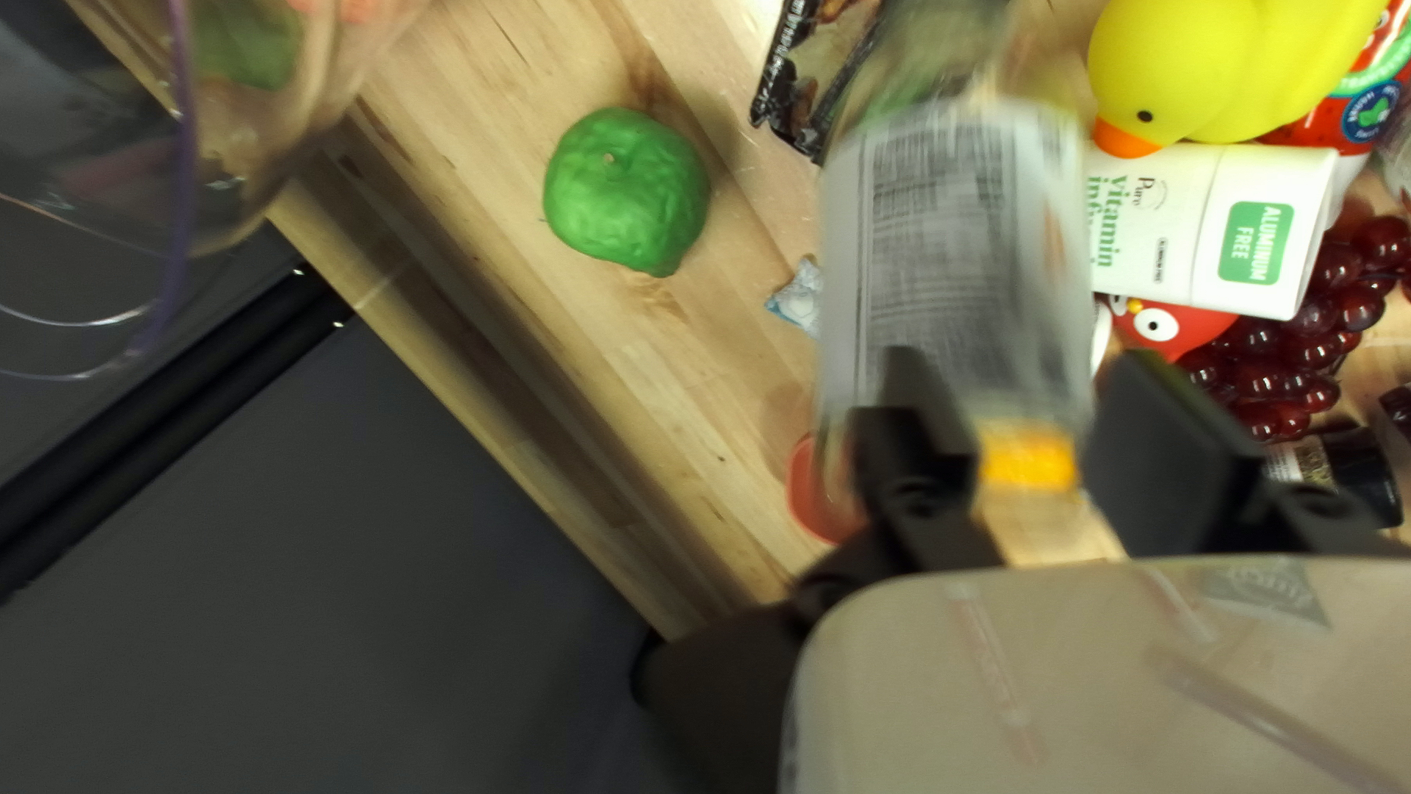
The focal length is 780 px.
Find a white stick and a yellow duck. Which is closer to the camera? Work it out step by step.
White stick: pixel (1202, 231), depth ~ 26.3 cm
Yellow duck: pixel (1223, 68), depth ~ 22.6 cm
Comparison: 22.6 < 26.3
Closer: yellow duck
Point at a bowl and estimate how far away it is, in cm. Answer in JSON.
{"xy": [132, 219], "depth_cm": 45.9}
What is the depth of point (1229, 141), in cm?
25.8
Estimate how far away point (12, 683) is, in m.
0.383
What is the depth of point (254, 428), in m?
0.496
